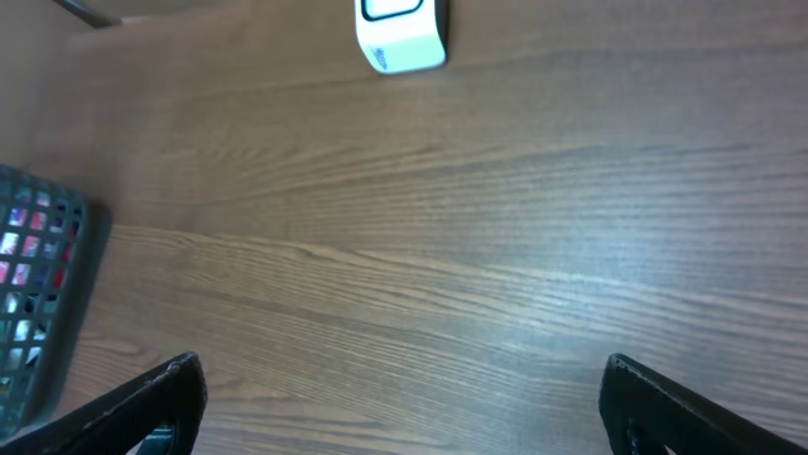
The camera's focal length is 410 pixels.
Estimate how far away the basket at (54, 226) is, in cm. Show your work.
Real size ≈ 31.8 cm
Edges: (55, 185), (55, 406)
Size in the image = 406 − 185 = 221 px
Distance = focal length × real size / size in the image = 410 × 31.8 / 221 = 59.0 cm
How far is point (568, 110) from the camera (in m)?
0.39
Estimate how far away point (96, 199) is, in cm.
66.7
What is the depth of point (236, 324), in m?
0.49
